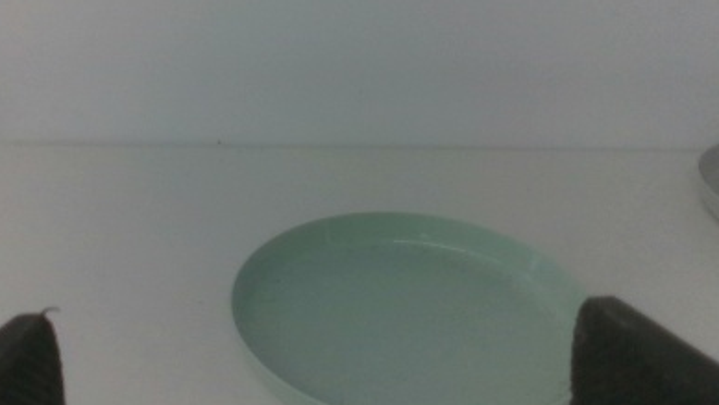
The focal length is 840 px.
Q1. Which of these two is further from the camera: the spot at 466,126, the spot at 305,289?
A1. the spot at 466,126

Q2. Tell me the distance between the camera and the spot at 538,45. Answer in centimetres.
A2. ~62.6 centimetres

Q3. Am I right that the spot at 514,291 is closer to the camera than the spot at 158,98, or not?
A3. yes

Q4. Give the depth of the spot at 233,400 relative to the camera. Answer in centimetres.
A4. ~39.0 centimetres

Q5. Report the point-to-point distance between the spot at 158,98 and the spot at 305,289. Answer in centimetres.
A5. ~22.9 centimetres

Q6. Distance from camera to the spot at 435,313: does it exceed 26 centimetres?
A6. yes

